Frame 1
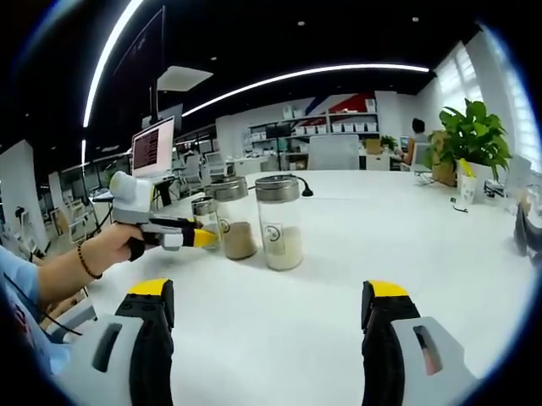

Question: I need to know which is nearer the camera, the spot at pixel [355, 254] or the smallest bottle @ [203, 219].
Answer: spot at pixel [355, 254]

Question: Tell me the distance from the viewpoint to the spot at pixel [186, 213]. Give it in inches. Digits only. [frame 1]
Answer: 20.9

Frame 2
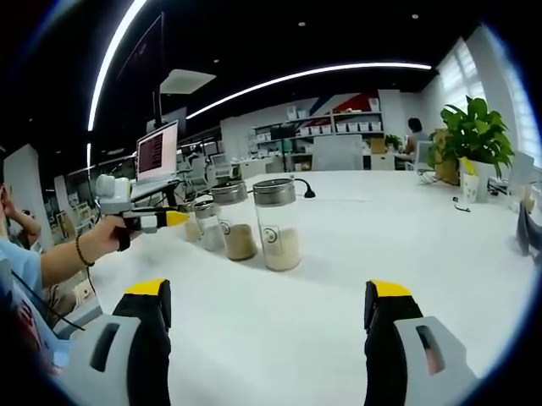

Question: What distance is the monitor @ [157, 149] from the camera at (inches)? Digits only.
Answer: 25.8

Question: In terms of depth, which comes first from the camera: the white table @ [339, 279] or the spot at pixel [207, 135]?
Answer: white table @ [339, 279]

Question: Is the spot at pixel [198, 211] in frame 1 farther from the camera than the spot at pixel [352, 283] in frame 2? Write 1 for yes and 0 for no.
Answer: 1

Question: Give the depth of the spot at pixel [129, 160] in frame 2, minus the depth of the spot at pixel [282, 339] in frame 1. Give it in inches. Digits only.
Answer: 178.6

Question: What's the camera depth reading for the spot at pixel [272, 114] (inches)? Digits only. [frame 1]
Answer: 201.3

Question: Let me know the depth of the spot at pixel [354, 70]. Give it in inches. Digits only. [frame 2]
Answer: 131.7

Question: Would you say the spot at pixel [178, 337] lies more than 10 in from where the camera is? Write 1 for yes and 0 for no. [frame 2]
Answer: 0

